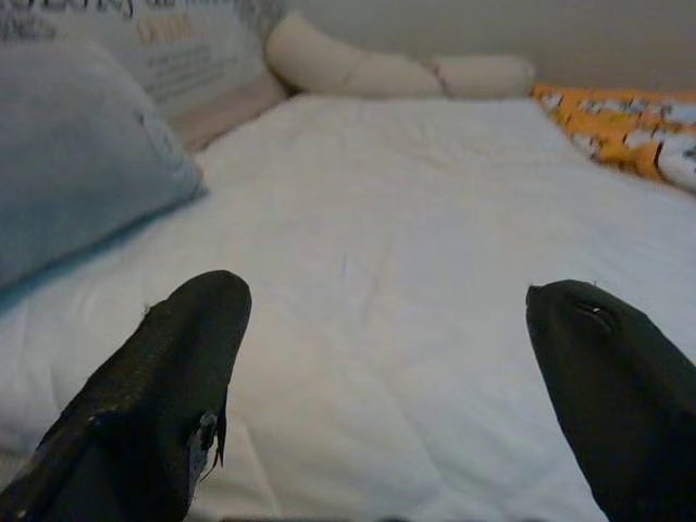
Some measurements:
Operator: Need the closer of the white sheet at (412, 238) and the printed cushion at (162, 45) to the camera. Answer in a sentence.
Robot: I'd say the white sheet.
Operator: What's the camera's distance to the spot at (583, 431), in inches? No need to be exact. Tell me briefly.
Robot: 3 inches or so.
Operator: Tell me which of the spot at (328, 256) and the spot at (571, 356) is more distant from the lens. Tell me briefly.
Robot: Farther: the spot at (328, 256)
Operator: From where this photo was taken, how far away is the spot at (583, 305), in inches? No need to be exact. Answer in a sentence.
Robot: The depth is 3 inches.
